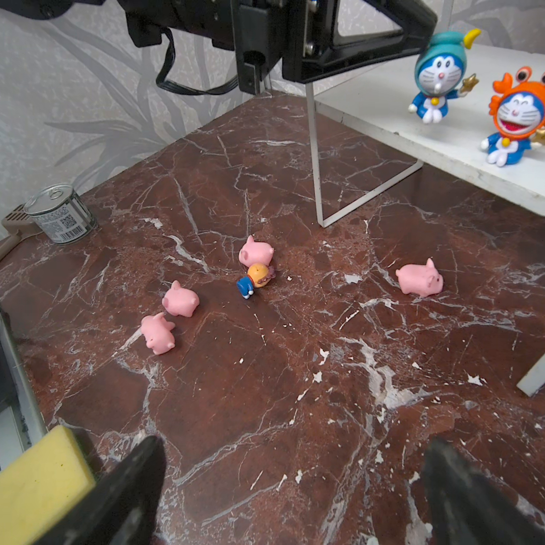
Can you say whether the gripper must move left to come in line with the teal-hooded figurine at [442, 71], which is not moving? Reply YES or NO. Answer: NO
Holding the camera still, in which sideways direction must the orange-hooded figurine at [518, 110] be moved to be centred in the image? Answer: left
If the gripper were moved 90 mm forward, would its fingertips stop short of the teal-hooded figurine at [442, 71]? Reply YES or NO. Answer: YES
